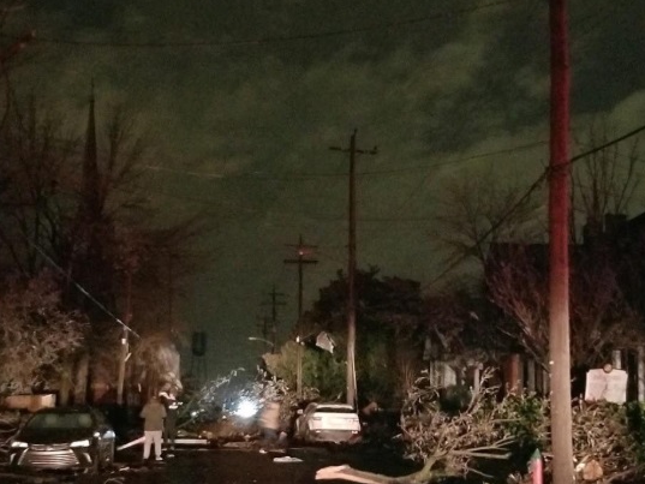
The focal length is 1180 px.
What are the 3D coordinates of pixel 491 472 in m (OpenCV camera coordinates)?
(3.36, 4.59, 23.06)

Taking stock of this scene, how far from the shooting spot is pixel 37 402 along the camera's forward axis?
148 feet

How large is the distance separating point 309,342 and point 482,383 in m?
34.1

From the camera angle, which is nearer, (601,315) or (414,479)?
(414,479)

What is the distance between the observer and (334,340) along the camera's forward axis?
182ft

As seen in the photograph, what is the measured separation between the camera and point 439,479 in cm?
2210

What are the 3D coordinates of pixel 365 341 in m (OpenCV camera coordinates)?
(2.05, 4.73, 55.73)

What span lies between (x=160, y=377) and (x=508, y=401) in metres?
50.2

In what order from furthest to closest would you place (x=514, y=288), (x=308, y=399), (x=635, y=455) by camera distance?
(x=308, y=399) → (x=514, y=288) → (x=635, y=455)

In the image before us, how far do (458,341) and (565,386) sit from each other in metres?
26.7

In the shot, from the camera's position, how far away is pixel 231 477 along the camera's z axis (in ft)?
81.2

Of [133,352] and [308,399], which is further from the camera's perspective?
[133,352]

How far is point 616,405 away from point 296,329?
174ft

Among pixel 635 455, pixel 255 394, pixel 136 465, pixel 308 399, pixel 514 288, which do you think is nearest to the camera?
pixel 635 455

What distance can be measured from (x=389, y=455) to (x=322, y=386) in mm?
25896

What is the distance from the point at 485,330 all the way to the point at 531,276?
709cm

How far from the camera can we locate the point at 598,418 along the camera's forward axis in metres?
21.0

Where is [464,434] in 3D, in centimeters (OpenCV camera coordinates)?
(270, 367, 2224)

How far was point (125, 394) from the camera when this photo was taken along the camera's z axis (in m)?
59.5

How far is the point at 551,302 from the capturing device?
18.1 meters

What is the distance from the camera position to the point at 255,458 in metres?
31.3

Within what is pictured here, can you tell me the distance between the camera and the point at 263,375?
63.7 metres

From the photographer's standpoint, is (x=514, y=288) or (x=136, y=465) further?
(x=514, y=288)
